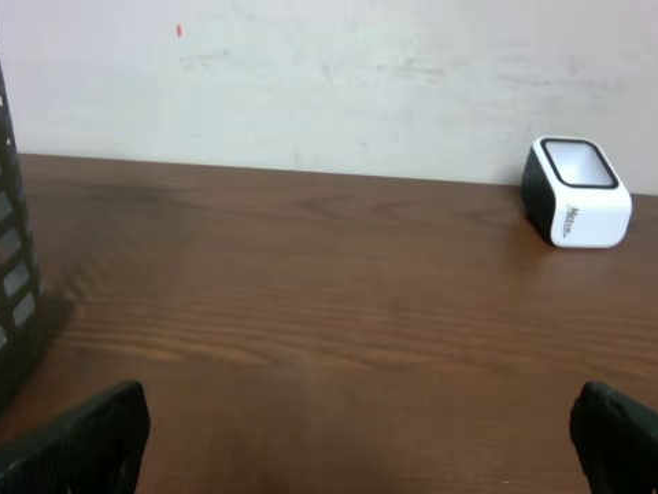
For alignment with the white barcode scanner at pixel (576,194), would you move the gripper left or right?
right
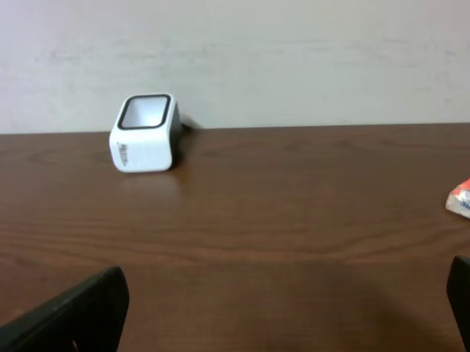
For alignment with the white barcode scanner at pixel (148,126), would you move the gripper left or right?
left
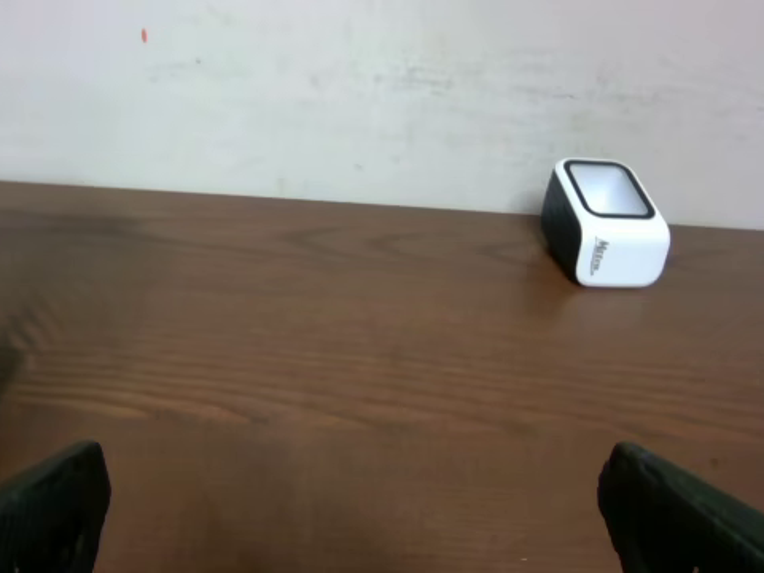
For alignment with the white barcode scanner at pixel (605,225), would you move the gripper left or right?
right
